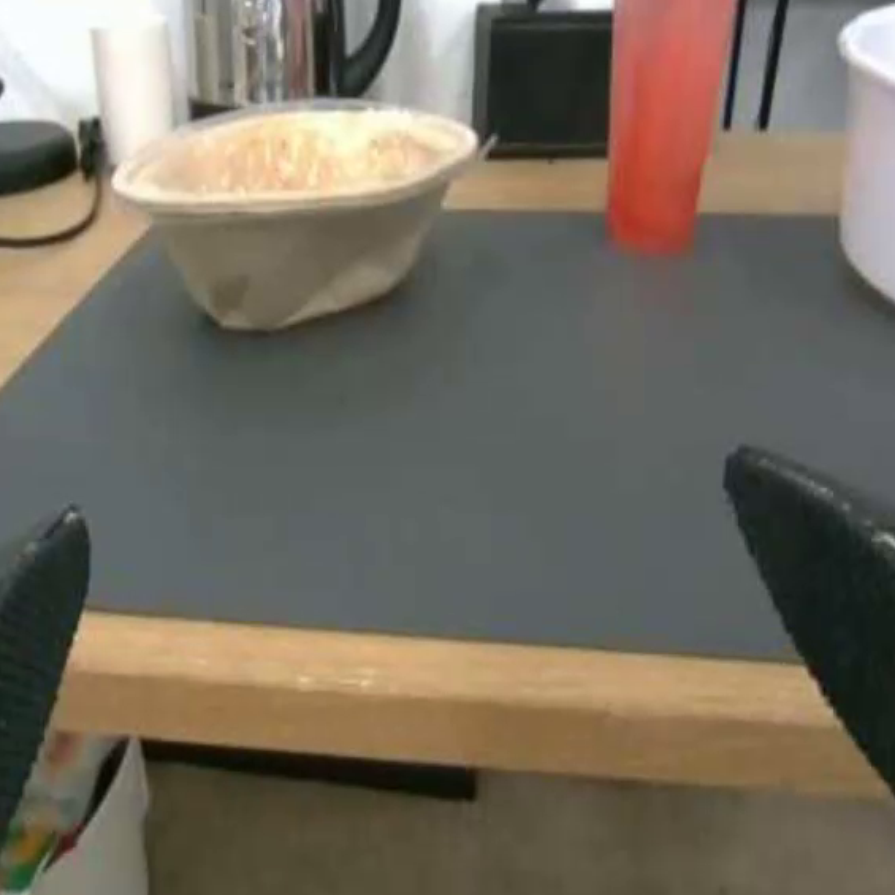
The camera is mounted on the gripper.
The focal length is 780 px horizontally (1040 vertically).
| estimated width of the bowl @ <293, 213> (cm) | 16.6 |
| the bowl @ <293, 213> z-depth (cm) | 37.0 |
